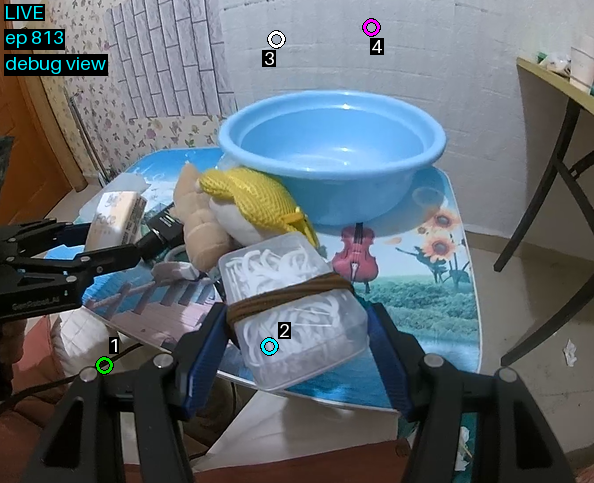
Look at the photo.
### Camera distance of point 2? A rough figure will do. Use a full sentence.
In this image, the depth of point 2 is roughly 10 centimetres.

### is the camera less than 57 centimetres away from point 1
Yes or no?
Yes

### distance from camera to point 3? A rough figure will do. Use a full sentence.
Along the camera's viewing axis, point 3 is 64 centimetres out.

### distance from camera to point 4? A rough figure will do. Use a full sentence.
The camera sees point 4 at a depth of 53 centimetres.

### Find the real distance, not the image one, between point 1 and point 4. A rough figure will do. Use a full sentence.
Between point 1 and point 4, the distance is 88 centimetres.

